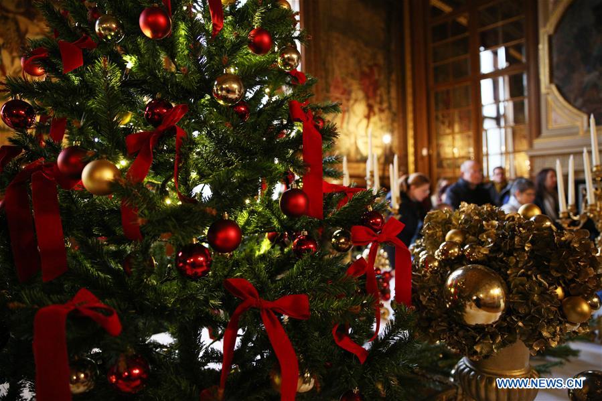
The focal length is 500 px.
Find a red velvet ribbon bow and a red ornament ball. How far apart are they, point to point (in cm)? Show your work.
Red velvet ribbon bow: at (146, 161), depth ≈ 104.9 cm
Red ornament ball: at (129, 374), depth ≈ 96.4 cm
Gap in the image plane ≈ 42.1 cm
Depth gap = 104.9 - 96.4 = 8.5 cm
Straight-line distance = √(gap in the image plane² + depth gap²) = √(42.1² + 8.5²) = 42.9 cm
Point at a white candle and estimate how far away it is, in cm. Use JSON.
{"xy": [560, 187], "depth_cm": 232.5}
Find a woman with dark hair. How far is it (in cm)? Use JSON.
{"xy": [546, 193], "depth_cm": 429.9}
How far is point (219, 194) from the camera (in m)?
1.094
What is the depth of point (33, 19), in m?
4.256
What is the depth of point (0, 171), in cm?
122.3
